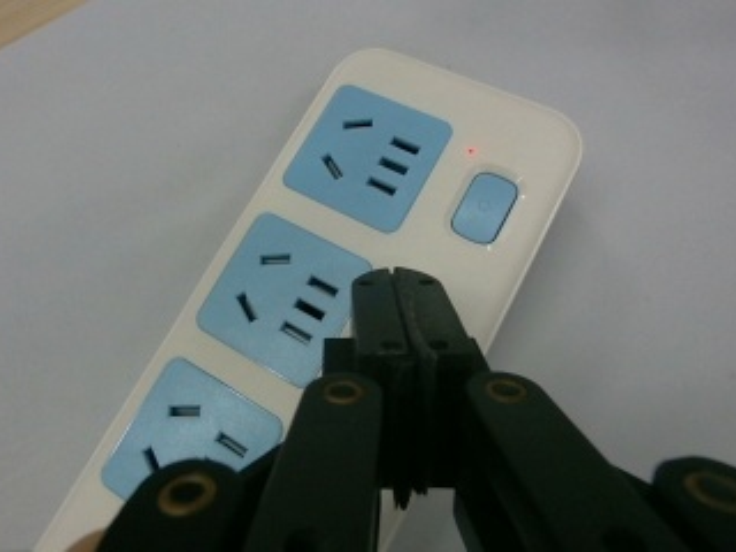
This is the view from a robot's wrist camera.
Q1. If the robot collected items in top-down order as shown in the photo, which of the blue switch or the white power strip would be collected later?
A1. the white power strip

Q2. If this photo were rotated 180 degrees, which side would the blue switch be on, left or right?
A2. left

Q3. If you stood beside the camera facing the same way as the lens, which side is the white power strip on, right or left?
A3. left

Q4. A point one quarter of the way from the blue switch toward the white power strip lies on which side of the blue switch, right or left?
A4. left

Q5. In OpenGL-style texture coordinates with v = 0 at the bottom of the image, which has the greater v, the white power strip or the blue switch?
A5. the blue switch

